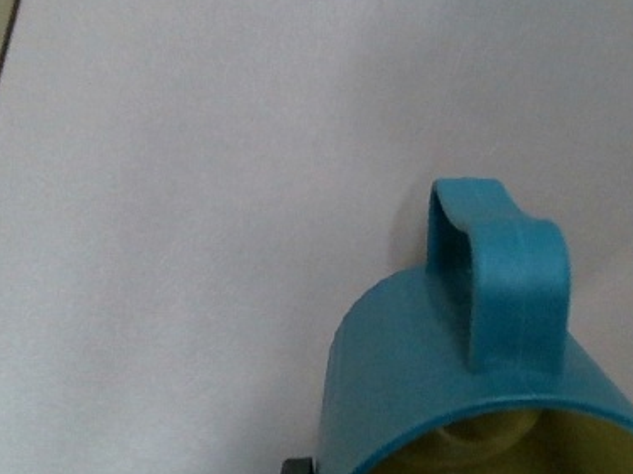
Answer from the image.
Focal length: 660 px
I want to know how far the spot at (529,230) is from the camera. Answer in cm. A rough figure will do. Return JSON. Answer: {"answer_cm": 12}
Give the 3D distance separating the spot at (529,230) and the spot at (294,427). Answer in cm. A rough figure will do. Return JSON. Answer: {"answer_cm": 19}
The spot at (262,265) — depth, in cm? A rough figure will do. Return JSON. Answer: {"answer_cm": 26}
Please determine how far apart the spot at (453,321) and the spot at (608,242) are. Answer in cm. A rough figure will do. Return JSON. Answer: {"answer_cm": 14}
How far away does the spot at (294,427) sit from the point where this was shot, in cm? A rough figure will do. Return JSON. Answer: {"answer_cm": 28}
